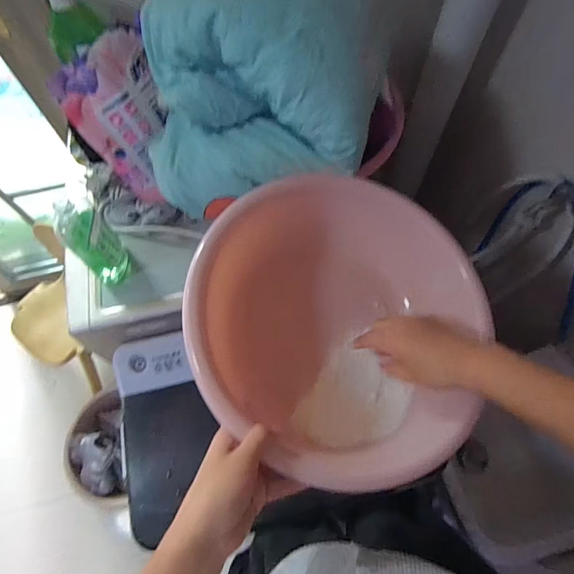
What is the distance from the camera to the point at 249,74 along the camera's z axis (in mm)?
480

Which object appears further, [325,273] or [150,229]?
[150,229]

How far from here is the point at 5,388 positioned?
4.841 ft

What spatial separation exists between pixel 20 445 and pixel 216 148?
1.48 m

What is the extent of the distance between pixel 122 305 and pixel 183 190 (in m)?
0.26

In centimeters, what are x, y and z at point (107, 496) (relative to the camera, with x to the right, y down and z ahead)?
(-56.7, 66.0, 119.1)

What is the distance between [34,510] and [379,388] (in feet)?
4.82

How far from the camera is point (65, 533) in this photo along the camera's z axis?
1.31 m

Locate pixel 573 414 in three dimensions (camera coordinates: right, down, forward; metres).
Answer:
(0.230, 0.102, 0.303)

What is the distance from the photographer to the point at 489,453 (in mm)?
1102

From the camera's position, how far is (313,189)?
18.35 inches

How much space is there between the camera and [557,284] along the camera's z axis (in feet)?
2.90

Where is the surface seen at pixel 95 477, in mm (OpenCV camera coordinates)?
(-597, 591, 1175)

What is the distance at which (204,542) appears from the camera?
11.25 inches

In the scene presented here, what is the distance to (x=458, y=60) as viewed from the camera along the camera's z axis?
912mm

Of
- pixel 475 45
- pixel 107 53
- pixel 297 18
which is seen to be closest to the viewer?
pixel 297 18

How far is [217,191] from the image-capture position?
568 millimetres

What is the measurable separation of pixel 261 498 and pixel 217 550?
0.203 ft

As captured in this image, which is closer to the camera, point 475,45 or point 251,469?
point 251,469

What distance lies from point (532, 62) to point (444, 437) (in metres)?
0.95

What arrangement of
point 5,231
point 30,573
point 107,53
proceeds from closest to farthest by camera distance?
point 107,53, point 30,573, point 5,231

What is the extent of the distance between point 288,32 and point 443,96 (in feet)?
2.36

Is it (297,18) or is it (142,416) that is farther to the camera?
(142,416)
